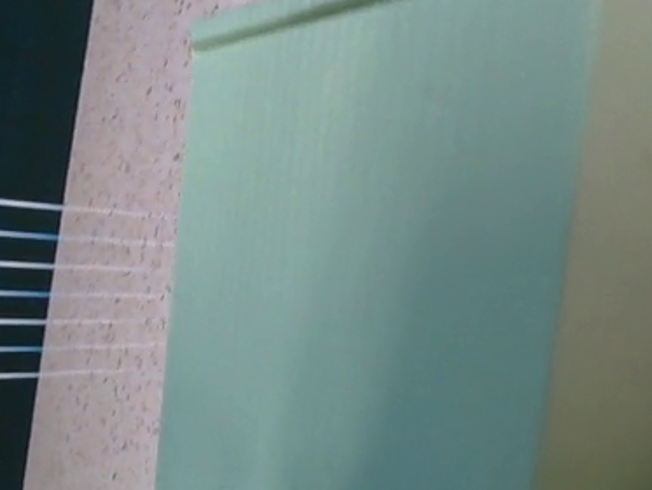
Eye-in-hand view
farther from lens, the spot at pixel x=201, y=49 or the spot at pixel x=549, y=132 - The spot at pixel x=201, y=49.
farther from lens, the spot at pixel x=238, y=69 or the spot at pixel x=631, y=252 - The spot at pixel x=238, y=69.
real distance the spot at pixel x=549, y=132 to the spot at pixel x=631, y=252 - 1.8 centimetres.
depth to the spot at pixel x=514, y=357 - 7.8 centimetres.
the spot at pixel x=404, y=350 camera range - 9.2 centimetres.
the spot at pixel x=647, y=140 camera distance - 7.9 centimetres.
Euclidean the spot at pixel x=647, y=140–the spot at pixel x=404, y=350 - 4.0 centimetres.
